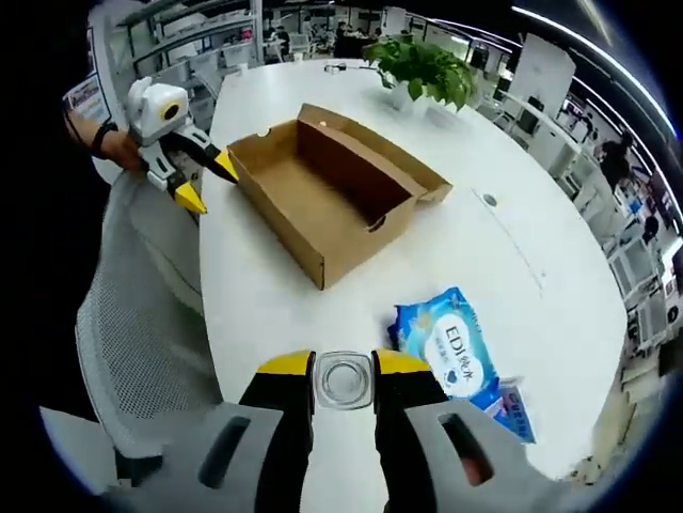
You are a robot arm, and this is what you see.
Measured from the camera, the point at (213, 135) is 0.52 m away.
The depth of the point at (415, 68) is 0.46 m.
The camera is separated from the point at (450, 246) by 0.35 m.
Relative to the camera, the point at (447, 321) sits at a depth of 0.25 m.
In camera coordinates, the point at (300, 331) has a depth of 0.27 m.
